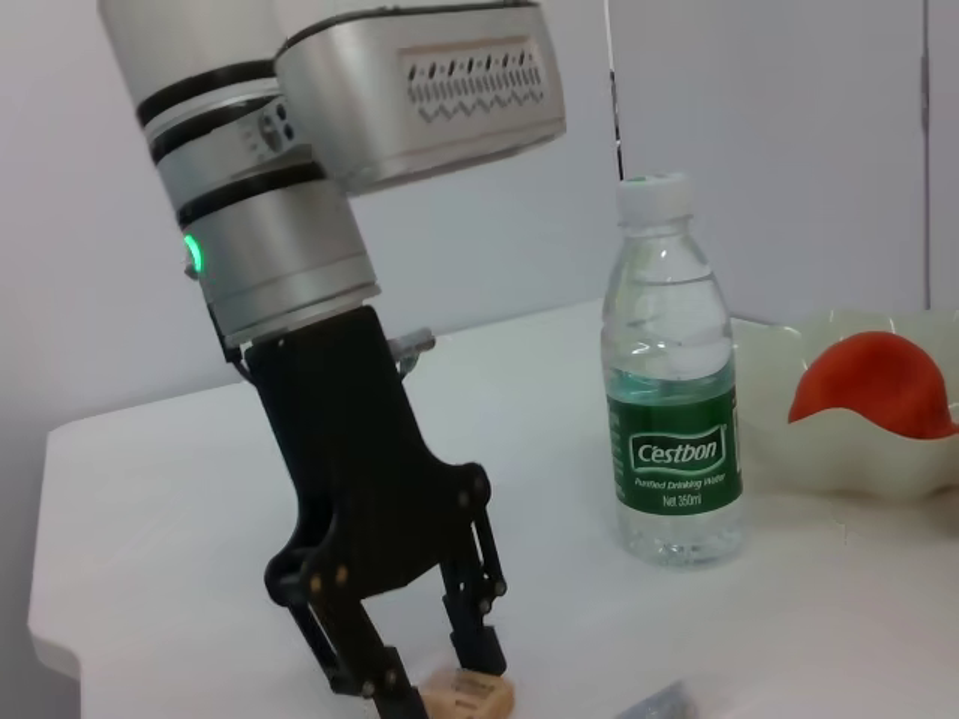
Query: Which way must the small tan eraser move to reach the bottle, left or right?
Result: right
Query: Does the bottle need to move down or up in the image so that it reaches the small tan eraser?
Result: down
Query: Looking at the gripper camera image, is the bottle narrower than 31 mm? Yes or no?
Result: no
